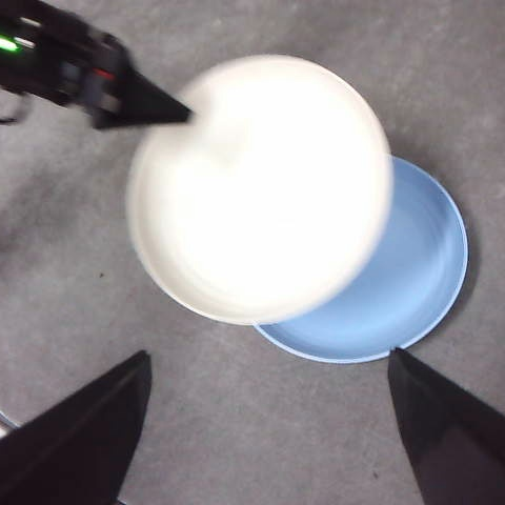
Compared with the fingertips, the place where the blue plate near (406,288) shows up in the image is higher.
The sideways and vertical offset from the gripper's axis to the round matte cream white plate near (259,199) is 0.3 inches left and 0.9 inches down.
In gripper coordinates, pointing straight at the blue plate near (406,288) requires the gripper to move down.
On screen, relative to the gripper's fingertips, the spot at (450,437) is lower.
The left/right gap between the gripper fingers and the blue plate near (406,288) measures 4.5 inches right.
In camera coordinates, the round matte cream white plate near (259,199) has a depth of 14.3 inches.
